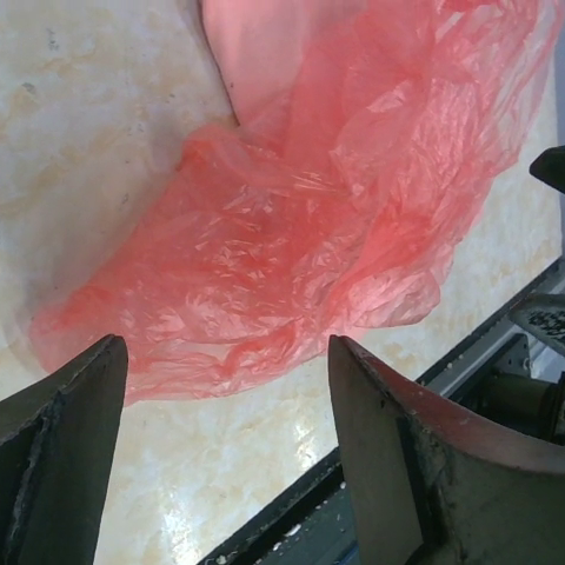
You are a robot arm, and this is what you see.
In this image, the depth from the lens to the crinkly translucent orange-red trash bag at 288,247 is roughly 24.1 centimetres.
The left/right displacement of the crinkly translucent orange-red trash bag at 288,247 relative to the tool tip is 2.9 centimetres right.
